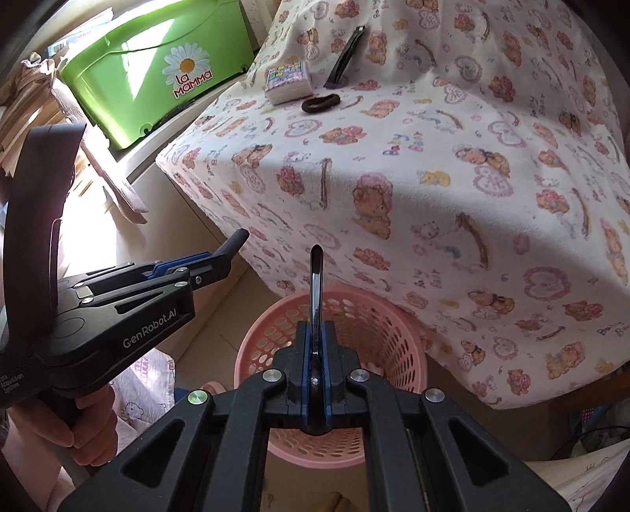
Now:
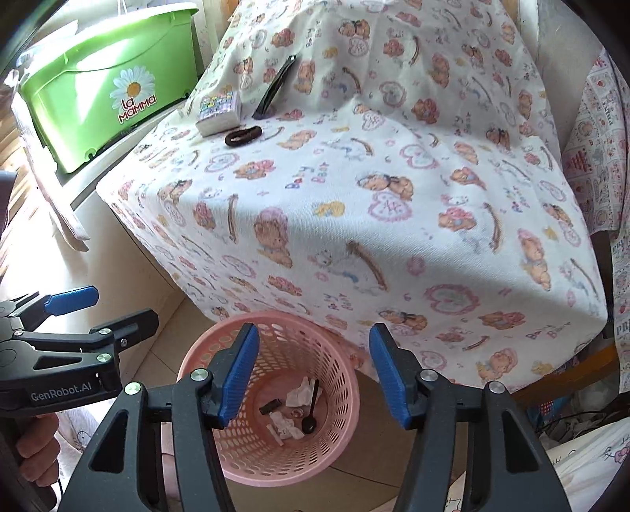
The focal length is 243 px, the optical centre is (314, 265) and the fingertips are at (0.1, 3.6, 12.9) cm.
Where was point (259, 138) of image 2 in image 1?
[338, 106]
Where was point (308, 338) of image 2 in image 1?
[378, 316]
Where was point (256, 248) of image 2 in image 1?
[351, 216]
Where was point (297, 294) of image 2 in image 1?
[383, 268]
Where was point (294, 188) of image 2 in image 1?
[393, 155]
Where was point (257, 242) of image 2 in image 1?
[354, 209]
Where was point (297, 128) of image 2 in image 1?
[377, 98]
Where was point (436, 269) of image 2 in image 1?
[539, 250]
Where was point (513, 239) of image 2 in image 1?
[598, 228]
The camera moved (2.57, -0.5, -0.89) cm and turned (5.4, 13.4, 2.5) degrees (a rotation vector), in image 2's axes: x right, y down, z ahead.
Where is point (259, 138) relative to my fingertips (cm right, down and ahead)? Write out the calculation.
Match in image 1: (338, 106)
Lens distortion: too large to triangulate
Depth: about 21.8 cm
Right of the camera: about -5.7 cm
Down from the camera: about -12.9 cm
From the fingertips = (right, down, depth) - fingertips = (-5.7, -12.9, 21.8) - (0.1, 3.6, 12.9) = (-5.8, -16.5, 8.9) cm
Between the fingers? no
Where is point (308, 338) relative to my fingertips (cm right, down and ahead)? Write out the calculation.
Match in image 1: (378, 316)
Lens distortion: too large to triangulate
Depth: about 34.1 cm
Right of the camera: about -1.0 cm
Down from the camera: about 10.6 cm
From the fingertips = (right, down, depth) - fingertips = (-1.0, 10.6, 34.1) - (0.1, 3.6, 12.9) = (-1.1, 7.0, 21.2) cm
Between the fingers? no
